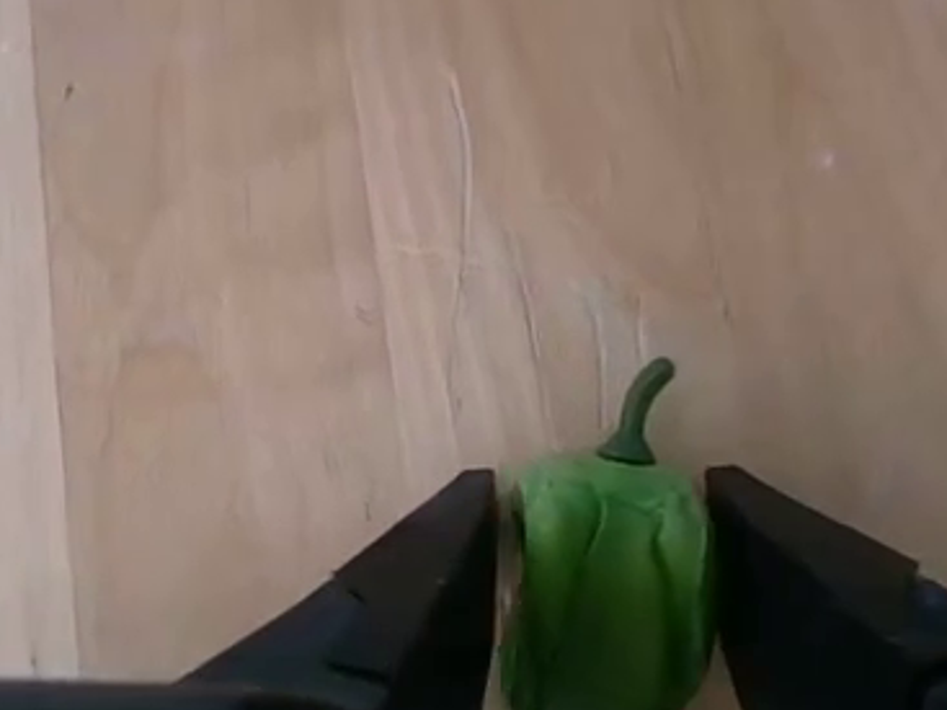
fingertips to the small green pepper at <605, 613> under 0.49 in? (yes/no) no
